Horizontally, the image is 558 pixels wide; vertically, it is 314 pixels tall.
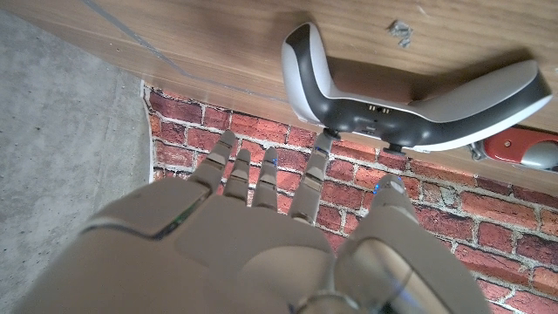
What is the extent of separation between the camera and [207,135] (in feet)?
2.100

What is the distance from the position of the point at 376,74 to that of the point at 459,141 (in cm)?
7.8

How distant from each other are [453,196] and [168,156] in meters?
0.868

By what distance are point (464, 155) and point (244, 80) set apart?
0.416 metres

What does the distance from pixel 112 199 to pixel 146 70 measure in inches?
13.23

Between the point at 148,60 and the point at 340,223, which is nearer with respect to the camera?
the point at 148,60

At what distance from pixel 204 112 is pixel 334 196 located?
489 mm

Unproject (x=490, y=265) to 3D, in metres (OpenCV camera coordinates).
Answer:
(0.545, 0.246, 0.508)

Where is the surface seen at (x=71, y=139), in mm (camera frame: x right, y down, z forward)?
(-423, -46, 388)

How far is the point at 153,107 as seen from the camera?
56.0cm

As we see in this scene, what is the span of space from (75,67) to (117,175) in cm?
24.8

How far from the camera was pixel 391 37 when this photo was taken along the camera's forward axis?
0.389ft

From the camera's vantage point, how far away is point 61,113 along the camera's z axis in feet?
1.188

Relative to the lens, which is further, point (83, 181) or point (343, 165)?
point (343, 165)

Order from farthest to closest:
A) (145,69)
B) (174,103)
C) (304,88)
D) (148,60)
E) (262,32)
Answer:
(174,103), (145,69), (148,60), (262,32), (304,88)

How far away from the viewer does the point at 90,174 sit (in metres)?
0.442

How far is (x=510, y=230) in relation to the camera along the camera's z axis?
51.5 centimetres

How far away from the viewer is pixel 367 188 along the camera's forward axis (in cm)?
58.7

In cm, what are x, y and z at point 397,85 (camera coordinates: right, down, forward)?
(10.1, -6.4, 17.1)

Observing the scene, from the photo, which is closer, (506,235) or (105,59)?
(105,59)

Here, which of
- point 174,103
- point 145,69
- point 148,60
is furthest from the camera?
point 174,103

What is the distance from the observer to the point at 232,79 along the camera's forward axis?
0.961 feet

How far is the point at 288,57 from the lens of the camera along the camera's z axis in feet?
0.416
